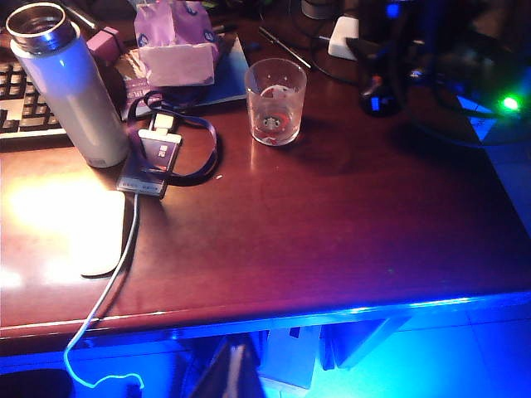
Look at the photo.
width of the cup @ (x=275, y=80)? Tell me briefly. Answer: The real width of the cup @ (x=275, y=80) is roughly 7.1 centimeters.
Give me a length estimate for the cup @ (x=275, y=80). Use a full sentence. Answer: In the real world, the longest dimension of the cup @ (x=275, y=80) is about 11.4 centimeters.
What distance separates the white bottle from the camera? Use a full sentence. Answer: The camera's distance to the white bottle comes out to 36.0 centimeters.
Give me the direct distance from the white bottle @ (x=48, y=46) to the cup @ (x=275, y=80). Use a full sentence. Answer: A straight line from the white bottle @ (x=48, y=46) to the cup @ (x=275, y=80) would be 26.6 centimeters long.
